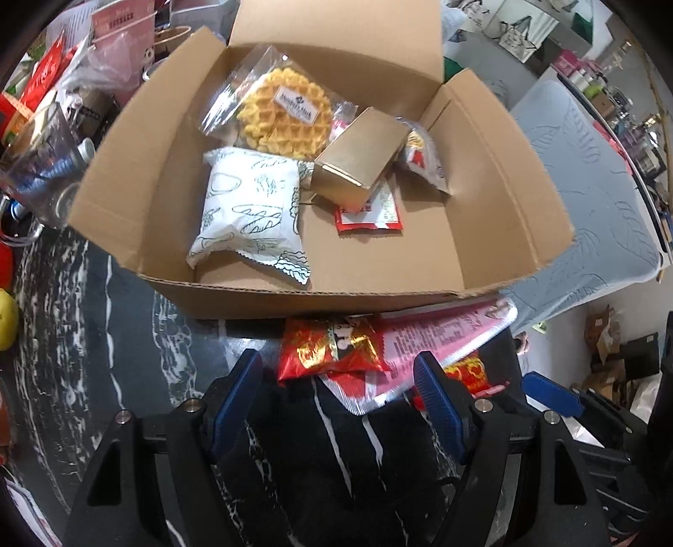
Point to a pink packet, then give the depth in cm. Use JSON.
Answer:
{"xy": [442, 337], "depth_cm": 16.1}

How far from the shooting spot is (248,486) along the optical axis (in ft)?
0.43

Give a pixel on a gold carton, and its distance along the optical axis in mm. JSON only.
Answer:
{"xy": [358, 164], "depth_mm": 169}

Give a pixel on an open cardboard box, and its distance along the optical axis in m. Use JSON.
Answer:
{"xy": [126, 185], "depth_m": 0.075}

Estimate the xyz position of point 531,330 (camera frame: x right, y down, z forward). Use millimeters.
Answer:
(1131, 268, 1163)

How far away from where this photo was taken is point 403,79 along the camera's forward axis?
0.21 meters

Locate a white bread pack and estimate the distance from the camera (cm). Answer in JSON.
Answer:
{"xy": [248, 210], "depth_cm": 14.2}

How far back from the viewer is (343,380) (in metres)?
0.15

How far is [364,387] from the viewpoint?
14.9 centimetres

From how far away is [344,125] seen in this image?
0.20m

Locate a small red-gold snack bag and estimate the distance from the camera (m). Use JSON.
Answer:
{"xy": [332, 349], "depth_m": 0.136}

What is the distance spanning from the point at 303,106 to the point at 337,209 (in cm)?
9.2

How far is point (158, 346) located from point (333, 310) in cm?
12.6

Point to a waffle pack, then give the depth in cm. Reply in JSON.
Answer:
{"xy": [286, 109], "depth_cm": 16.1}

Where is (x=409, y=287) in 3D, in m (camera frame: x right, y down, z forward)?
(0.060, 0.003, 0.205)

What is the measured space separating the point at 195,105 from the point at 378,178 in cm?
14.0

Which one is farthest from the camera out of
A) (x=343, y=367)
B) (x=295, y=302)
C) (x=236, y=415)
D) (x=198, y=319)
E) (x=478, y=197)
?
(x=478, y=197)

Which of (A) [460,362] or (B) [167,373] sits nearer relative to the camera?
(B) [167,373]

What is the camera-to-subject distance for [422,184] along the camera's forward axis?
0.24 metres

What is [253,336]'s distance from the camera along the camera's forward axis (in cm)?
16.7

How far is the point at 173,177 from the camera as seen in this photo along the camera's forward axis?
111 mm

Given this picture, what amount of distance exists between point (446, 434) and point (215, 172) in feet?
0.61

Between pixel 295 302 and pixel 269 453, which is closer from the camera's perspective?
pixel 295 302
